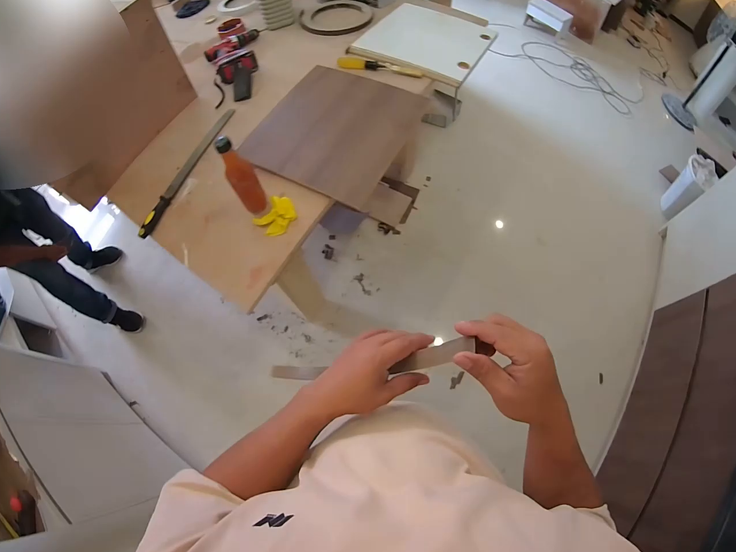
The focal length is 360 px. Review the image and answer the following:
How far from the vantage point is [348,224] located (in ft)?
5.052

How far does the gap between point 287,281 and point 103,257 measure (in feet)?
3.753

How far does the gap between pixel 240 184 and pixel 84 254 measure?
1.458 meters

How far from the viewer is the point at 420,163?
1.657 meters

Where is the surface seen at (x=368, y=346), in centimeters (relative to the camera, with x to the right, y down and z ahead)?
(0.1, 8.0, 39.4)

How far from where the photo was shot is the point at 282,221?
708 millimetres

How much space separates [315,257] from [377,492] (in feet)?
4.190

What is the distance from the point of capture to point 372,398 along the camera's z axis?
37.9cm

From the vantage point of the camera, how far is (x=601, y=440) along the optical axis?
3.975 ft

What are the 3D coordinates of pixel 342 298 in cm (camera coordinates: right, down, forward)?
(-10.6, 9.4, 145.8)

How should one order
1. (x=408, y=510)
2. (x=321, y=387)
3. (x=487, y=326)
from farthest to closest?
(x=321, y=387) → (x=487, y=326) → (x=408, y=510)

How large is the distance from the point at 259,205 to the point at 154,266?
1160 mm

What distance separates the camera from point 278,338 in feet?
4.619

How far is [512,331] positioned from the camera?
0.299m

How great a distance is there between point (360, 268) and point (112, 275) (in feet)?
4.294

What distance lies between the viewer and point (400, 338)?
392 mm

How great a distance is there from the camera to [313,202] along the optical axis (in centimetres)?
72.9

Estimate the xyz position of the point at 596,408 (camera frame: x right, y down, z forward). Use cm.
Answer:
(103.8, 60.1, 128.5)

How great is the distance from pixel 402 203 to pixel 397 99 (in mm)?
795

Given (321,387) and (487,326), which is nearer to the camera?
(487,326)

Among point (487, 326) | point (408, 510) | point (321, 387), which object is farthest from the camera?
point (321, 387)

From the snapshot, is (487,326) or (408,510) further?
(487,326)
